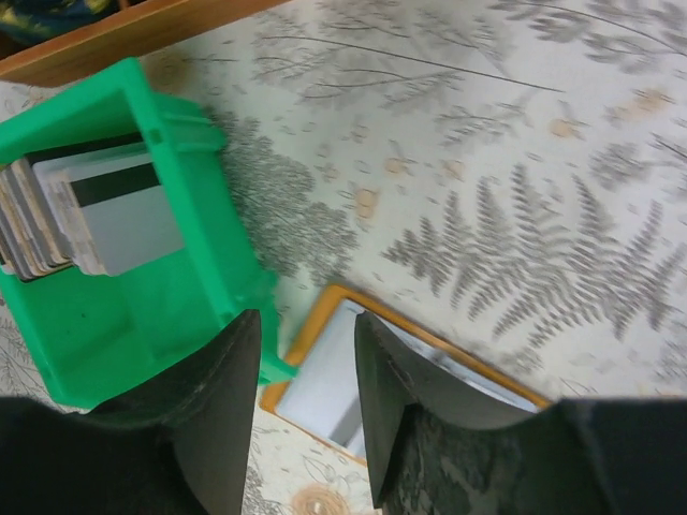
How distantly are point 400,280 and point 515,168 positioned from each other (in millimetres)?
88

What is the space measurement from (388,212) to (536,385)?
13.7cm

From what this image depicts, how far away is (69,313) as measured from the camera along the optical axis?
0.857 feet

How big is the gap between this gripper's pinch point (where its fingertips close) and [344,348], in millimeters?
140

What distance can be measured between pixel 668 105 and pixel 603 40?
46 mm

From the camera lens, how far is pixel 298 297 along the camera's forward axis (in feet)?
0.953

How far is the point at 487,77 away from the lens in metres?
0.249

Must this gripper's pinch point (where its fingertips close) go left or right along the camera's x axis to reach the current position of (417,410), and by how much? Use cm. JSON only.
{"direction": "right", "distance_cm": 2.3}

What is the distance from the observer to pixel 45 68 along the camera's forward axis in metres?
0.241

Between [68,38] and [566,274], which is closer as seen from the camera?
[68,38]

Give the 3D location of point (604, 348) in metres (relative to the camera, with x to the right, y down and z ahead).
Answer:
(0.149, 0.052, 0.275)

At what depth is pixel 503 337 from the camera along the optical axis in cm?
28.1

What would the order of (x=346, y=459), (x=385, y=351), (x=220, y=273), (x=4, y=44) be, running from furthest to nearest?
1. (x=346, y=459)
2. (x=4, y=44)
3. (x=220, y=273)
4. (x=385, y=351)

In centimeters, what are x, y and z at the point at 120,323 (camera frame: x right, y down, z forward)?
(-14.9, 4.4, 29.9)

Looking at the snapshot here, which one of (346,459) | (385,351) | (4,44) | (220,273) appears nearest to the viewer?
(385,351)

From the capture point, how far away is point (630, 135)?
0.248 meters

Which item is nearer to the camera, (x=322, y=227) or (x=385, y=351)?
(x=385, y=351)

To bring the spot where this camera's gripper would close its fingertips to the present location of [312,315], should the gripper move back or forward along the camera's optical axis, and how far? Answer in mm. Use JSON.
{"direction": "forward", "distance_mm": 136}

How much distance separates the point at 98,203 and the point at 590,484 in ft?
0.768

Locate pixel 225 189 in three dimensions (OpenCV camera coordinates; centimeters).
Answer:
(-7.0, -4.0, 27.2)

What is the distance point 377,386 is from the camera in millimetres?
99

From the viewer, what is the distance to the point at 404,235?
27.4cm

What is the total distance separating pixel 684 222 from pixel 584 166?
59 millimetres

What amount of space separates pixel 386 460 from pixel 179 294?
0.794 feet

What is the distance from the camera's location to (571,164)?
0.254 m

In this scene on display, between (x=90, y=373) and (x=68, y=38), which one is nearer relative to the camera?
(x=68, y=38)

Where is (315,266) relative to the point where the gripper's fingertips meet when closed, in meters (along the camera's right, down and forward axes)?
(-0.006, -0.014, 0.136)
